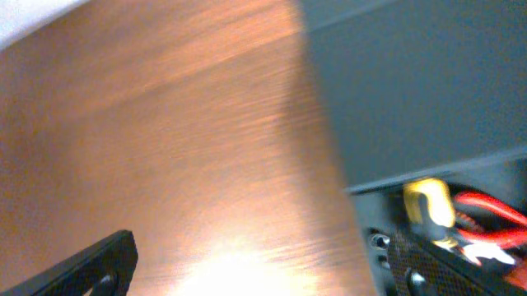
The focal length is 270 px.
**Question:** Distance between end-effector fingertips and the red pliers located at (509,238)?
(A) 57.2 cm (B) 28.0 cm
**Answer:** (B) 28.0 cm

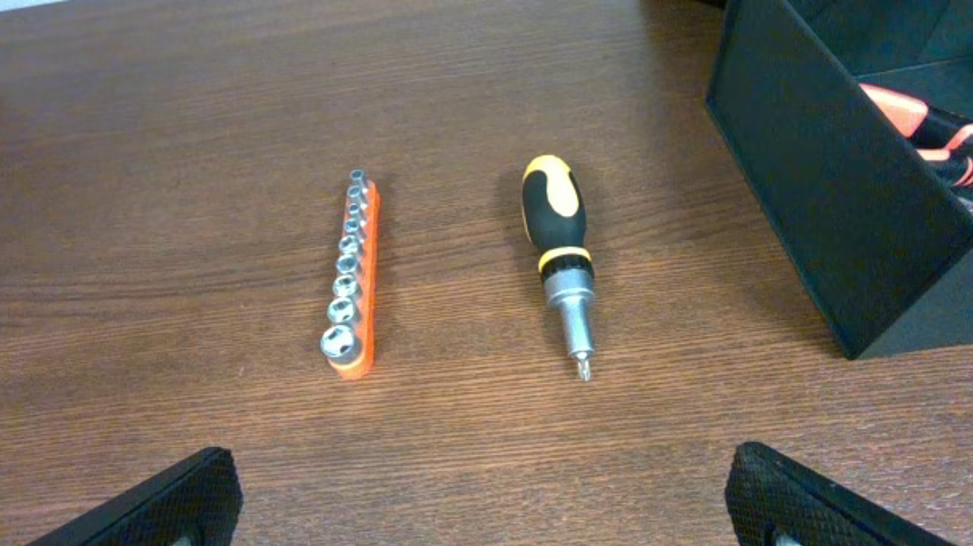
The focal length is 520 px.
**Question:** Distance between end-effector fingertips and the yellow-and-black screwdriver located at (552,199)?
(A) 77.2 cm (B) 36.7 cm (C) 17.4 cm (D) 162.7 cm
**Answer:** (C) 17.4 cm

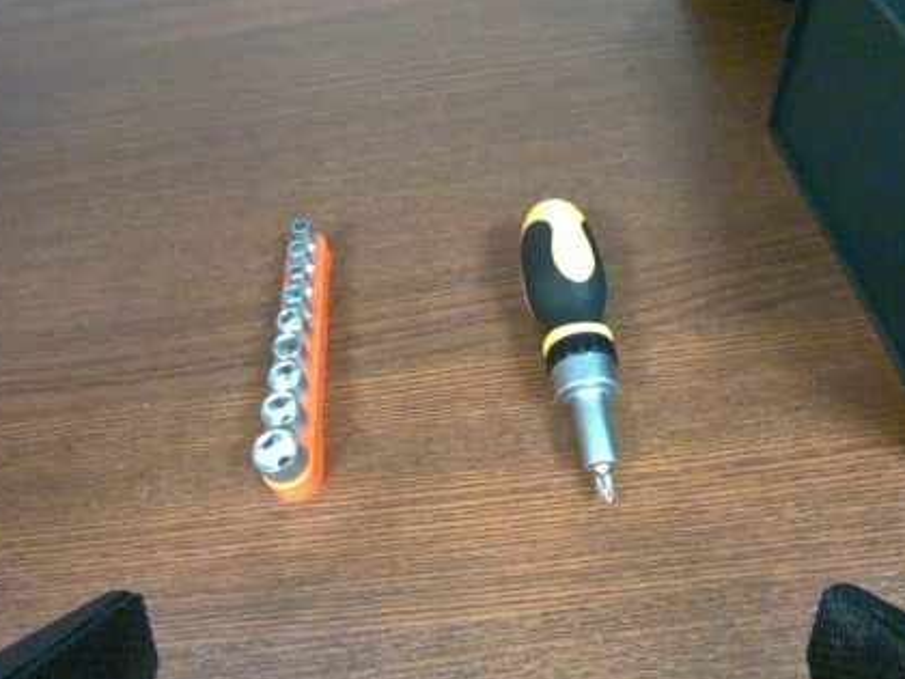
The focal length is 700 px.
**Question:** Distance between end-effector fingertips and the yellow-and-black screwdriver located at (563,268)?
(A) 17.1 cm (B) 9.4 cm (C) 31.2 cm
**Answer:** (A) 17.1 cm

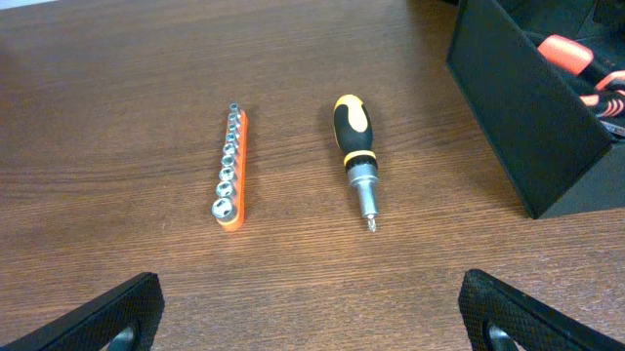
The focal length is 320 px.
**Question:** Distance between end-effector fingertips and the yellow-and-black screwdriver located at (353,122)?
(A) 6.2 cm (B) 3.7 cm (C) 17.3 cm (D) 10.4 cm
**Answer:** (C) 17.3 cm

